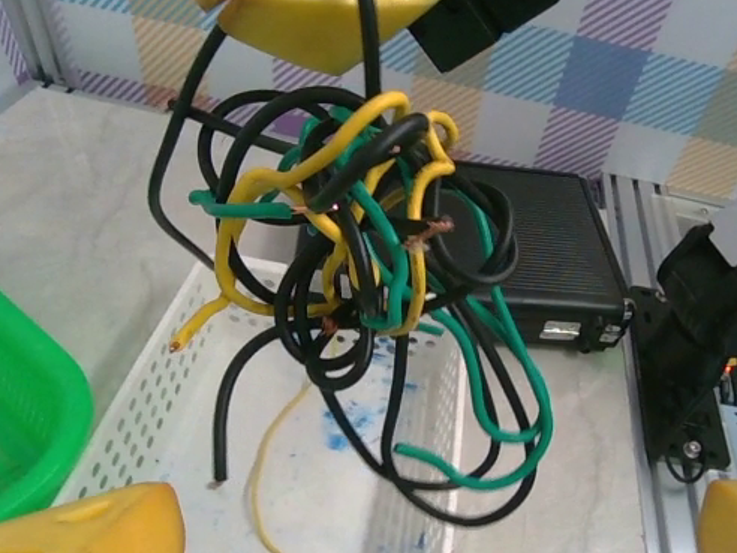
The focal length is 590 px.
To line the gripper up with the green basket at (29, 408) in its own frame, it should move 26.8 centimeters to the left and 16.4 centimeters down.
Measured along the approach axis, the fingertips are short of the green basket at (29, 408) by 24.6 centimeters.
